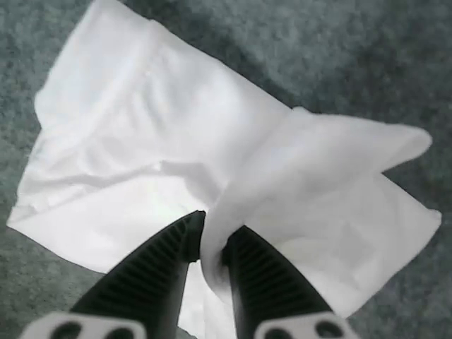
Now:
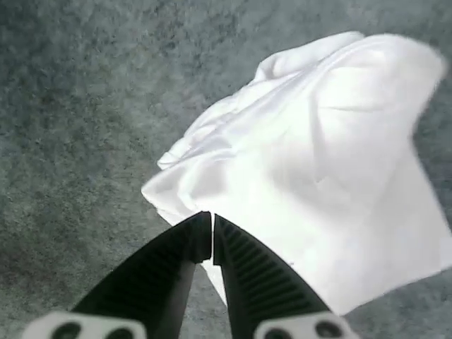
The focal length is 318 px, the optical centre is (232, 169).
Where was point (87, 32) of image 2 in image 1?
out of view
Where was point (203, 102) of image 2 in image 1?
[30, 135]
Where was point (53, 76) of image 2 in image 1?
out of view
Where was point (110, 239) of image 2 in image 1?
[30, 306]
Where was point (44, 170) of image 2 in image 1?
out of view
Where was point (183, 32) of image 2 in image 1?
out of view
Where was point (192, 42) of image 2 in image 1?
out of view
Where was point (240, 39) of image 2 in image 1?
[28, 54]
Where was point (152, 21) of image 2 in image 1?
out of view
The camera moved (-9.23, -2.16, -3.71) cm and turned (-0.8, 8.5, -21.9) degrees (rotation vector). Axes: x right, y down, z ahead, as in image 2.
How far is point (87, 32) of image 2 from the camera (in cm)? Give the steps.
Match in image 1: out of view, so can't triangulate
Depth ≈ 16.7 cm
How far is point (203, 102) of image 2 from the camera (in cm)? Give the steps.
Match in image 1: (30, 135)
Lens distortion: small
Corrected for the turn = (30, 135) rotated by (0.8, -8.5, 21.9) degrees = (-11, 36)
Shift in x = -11 − 203 = -214 px
Pixels from centre = -11 − 232 = -243 px
Depth = (focal length × move right − pixels from centre × move ahead) / shift = (318 × (-9.23) − (-243) × (-3.71)) / (-214) = (-2935.14 − 901.53) / (-214) = -3836.67 / (-214) = 17.9 cm
